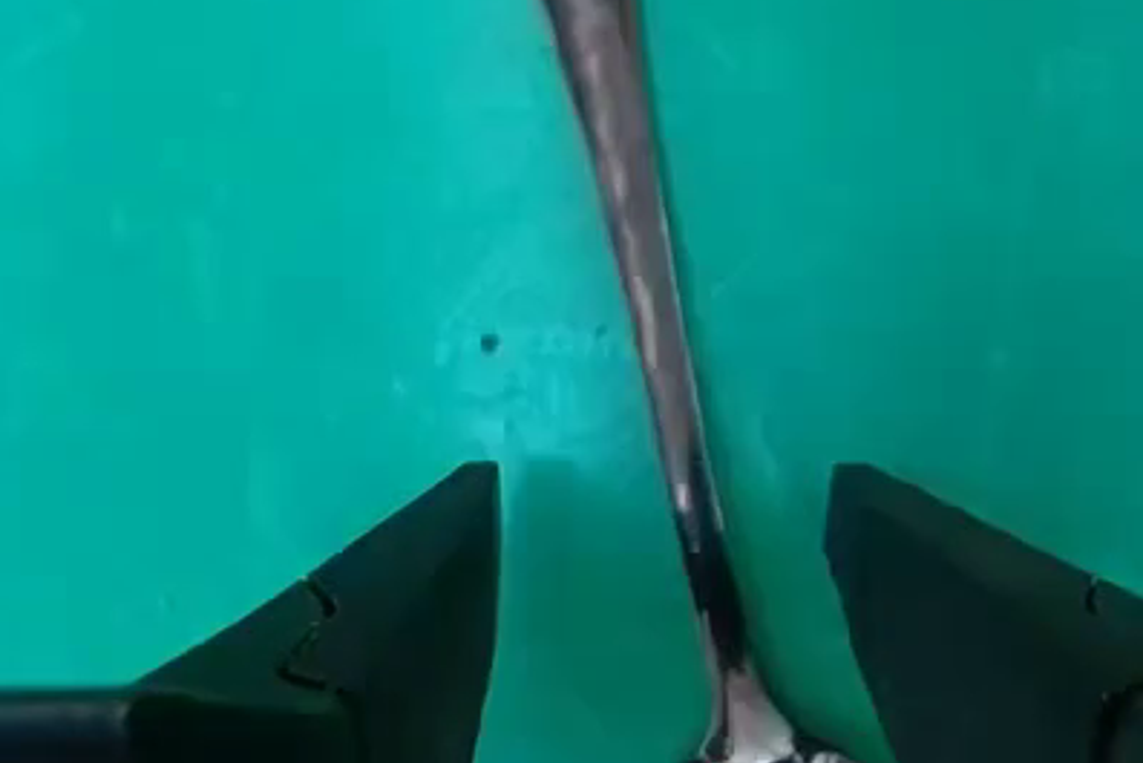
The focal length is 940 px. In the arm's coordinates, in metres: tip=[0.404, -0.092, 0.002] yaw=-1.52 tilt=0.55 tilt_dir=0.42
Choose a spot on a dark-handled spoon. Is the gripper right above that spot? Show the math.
Dark-handled spoon: at (617, 191)
Where the gripper would land: (668, 505)
Gap right in the picture ≈ -0.004 m
Gap up in the picture ≈ 0.036 m
Picture right, in the arm's axes = (cos(yaw), sin(yaw)) = (cos(-1.52), sin(-1.52)) = (0.051, -0.999)
Picture up, in the arm's axes = (-sin(yaw), cos(yaw)) = (0.999, 0.051)
Move = gap right × picture right + gap up × picture up = -0.004 × (0.051, -0.999) + 0.036 × (0.999, 0.051) = (0.036, 0.006) m
Target = tip + move = (0.404, -0.092) + (0.036, 0.006) = (0.440, -0.086) m
Distance to move = √(0.036² + 0.006²) = 0.036 m
Lined up (within 0.02 m)? 0.036 ≥ 0.02, so no
